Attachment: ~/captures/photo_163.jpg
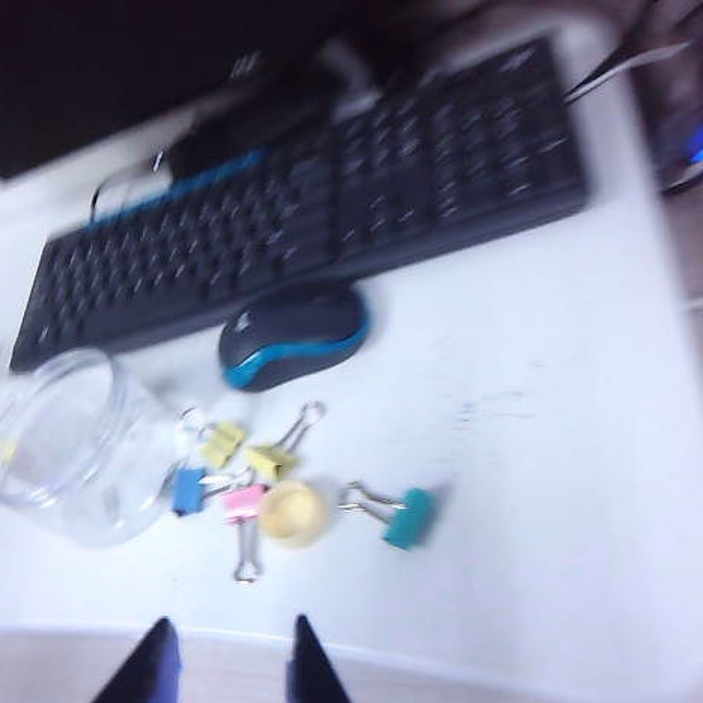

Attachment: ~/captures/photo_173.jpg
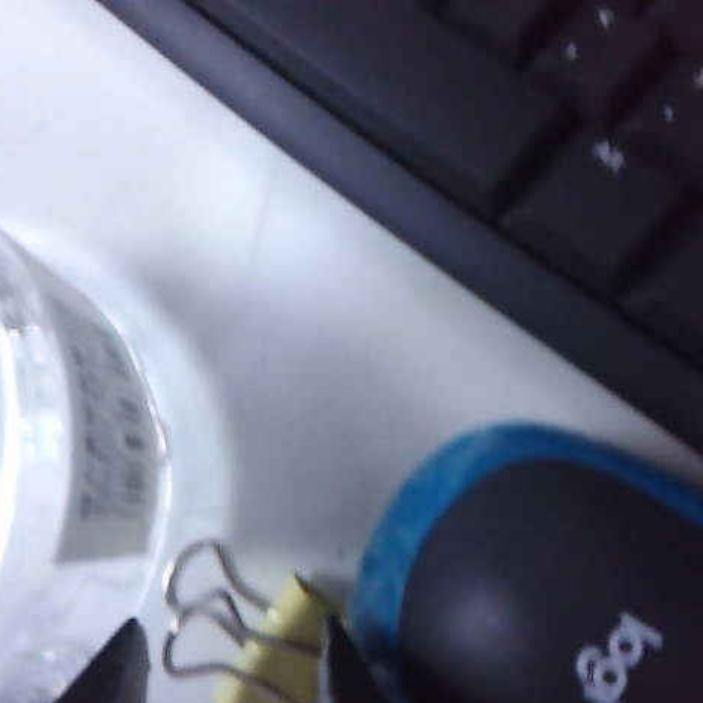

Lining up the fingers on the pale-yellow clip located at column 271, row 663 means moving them 0.3 cm right and 3.0 cm down.
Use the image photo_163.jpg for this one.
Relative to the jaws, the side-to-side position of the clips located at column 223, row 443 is 4.2 cm left.
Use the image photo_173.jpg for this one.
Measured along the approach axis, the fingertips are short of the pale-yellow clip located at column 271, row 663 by 1.5 cm.
